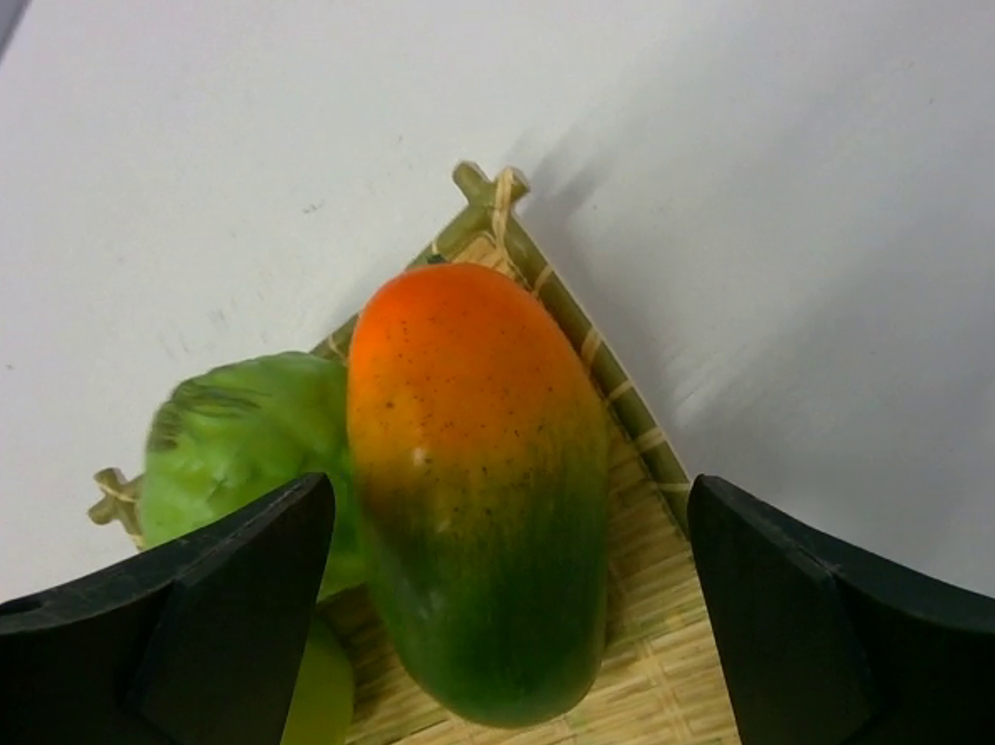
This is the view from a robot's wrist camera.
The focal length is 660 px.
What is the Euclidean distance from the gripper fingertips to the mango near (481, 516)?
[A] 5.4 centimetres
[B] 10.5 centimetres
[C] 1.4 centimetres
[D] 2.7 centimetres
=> C
